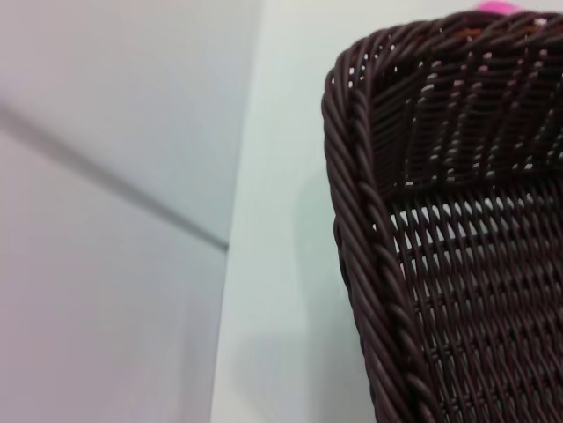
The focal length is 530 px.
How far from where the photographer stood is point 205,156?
378mm

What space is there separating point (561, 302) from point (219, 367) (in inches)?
9.49

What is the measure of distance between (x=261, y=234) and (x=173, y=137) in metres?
0.111

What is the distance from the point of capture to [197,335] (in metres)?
0.375

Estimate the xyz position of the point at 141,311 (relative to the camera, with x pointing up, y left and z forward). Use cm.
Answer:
(-5.6, 7.7, 31.0)

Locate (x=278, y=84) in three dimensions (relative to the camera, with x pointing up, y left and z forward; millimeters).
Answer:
(109, -2, 450)

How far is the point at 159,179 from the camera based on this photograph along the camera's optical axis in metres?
0.326

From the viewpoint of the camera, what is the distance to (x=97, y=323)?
0.274 metres

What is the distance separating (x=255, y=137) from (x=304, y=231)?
0.091 metres

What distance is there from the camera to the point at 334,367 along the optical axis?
0.374m

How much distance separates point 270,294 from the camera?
0.398 m

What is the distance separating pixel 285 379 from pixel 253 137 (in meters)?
0.192

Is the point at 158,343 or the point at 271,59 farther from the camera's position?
the point at 271,59

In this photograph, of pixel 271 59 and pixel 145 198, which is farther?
pixel 271 59

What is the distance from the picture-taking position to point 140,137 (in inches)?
12.16

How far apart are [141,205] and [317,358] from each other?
0.545ft

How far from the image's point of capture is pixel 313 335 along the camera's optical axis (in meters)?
0.384

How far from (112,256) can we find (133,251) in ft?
0.064

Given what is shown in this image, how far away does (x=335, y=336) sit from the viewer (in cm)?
38.1

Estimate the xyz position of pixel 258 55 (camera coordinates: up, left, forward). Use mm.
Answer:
(136, 15, 459)
